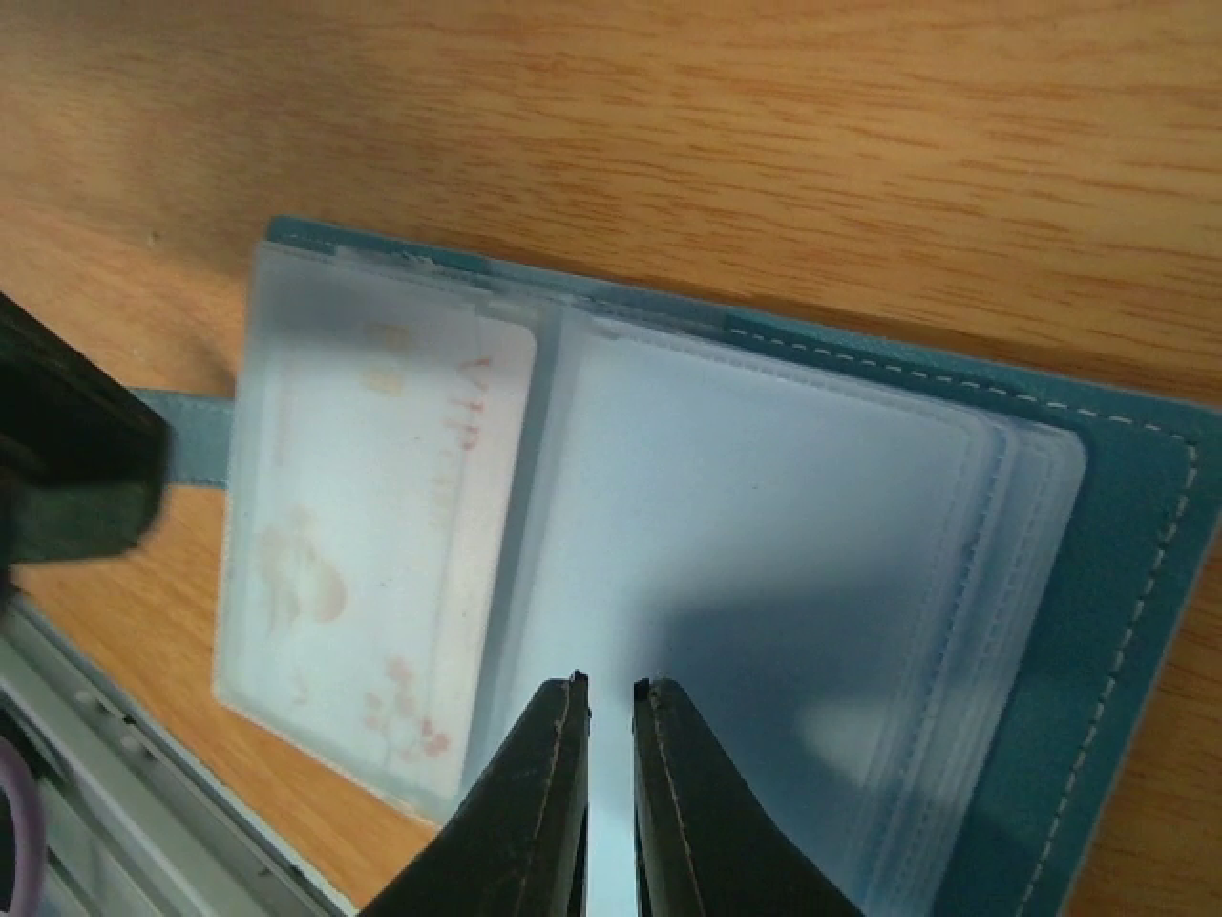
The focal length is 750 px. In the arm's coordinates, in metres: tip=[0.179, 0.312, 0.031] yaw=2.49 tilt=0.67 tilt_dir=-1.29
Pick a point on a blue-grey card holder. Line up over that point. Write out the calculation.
Blue-grey card holder: pixel (1131, 516)
Where the gripper would land: (654, 690)
Error right in the image ≈ 0.054 m
Error up in the image ≈ 0.028 m
Image right, in the arm's axes = (cos(yaw), sin(yaw)) = (cos(2.49), sin(2.49)) = (-0.795, 0.606)
Image up, in the arm's axes = (-sin(yaw), cos(yaw)) = (-0.606, -0.795)
Move = error right × image right + error up × image up = 0.054 × (-0.795, 0.606) + 0.028 × (-0.606, -0.795) = (-0.060, 0.010) m
Goal = tip + move = (0.179, 0.312) + (-0.060, 0.010) = (0.119, 0.322) m
Length of the move = √((-0.060)² + 0.010²) = 0.061 m
Already lined up (within 0.02 m)? 0.061 ≥ 0.02, so no
